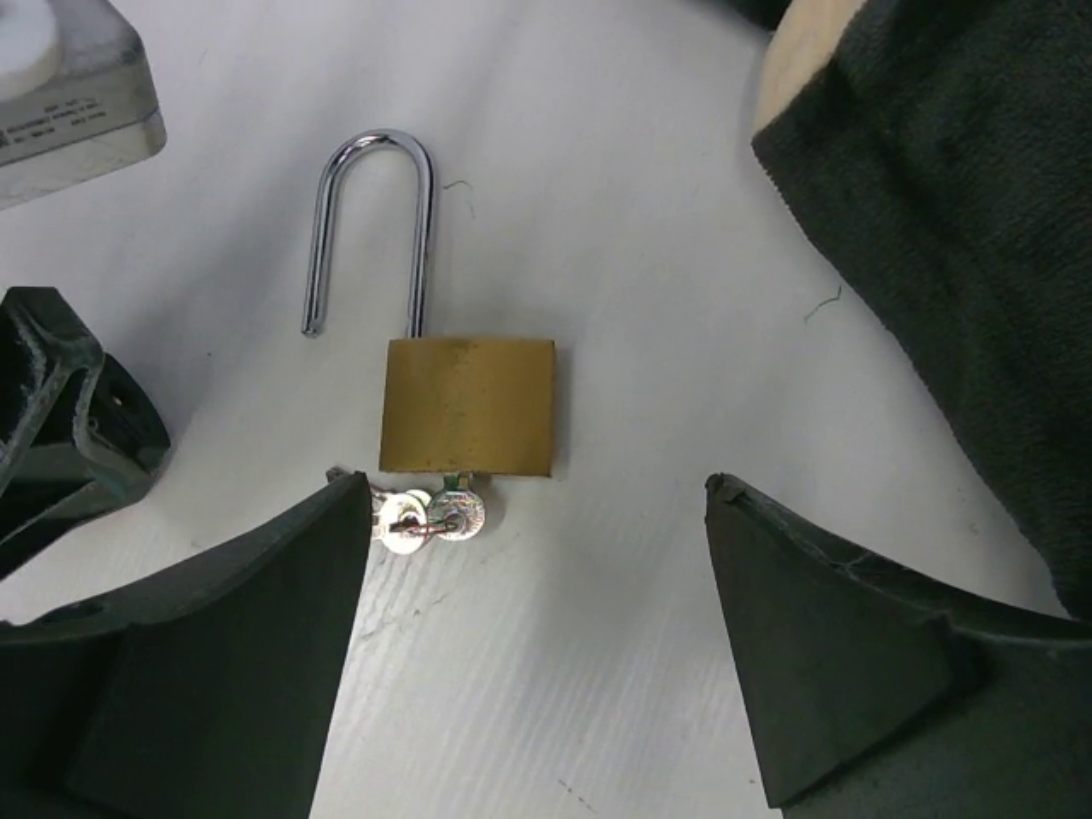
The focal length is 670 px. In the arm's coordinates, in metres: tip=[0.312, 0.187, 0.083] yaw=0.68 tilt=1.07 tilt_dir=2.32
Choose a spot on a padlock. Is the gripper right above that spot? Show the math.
Padlock: at (468, 405)
Going straight down, the gripper lands at: (567, 501)
Offset right in the picture: about -0.031 m
Offset up in the picture: about 0.030 m
Picture right, in the arm's axes = (cos(yaw), sin(yaw)) = (cos(0.68), sin(0.68)) = (0.778, 0.629)
Picture up, in the arm's axes = (-sin(yaw), cos(yaw)) = (-0.629, 0.778)
Move = offset right * picture right + offset up * picture up = -0.031 * (0.778, 0.629) + 0.030 * (-0.629, 0.778) = (-0.043, 0.004) m
Target = tip + move = (0.312, 0.187) + (-0.043, 0.004) = (0.269, 0.191) m
Distance to move = sqrt((-0.043)^2 + 0.004^2) = 0.043 m
Lined up (within 0.02 m)? 0.043 >= 0.02, so no
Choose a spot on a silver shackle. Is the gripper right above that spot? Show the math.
Silver shackle: at (384, 137)
Going straight down, the gripper lands at: (567, 501)
Offset right in the picture: about -0.068 m
Offset up in the picture: about 0.134 m
Picture right, in the arm's axes = (cos(yaw), sin(yaw)) = (cos(0.68), sin(0.68)) = (0.778, 0.629)
Picture up, in the arm's axes = (-sin(yaw), cos(yaw)) = (-0.629, 0.778)
Move = offset right * picture right + offset up * picture up = -0.068 * (0.778, 0.629) + 0.134 * (-0.629, 0.778) = (-0.137, 0.061) m
Target = tip + move = (0.312, 0.187) + (-0.137, 0.061) = (0.175, 0.248) m
Distance to move = sqrt((-0.137)^2 + 0.061^2) = 0.150 m
Lined up (within 0.02 m)? 0.150 >= 0.02, so no
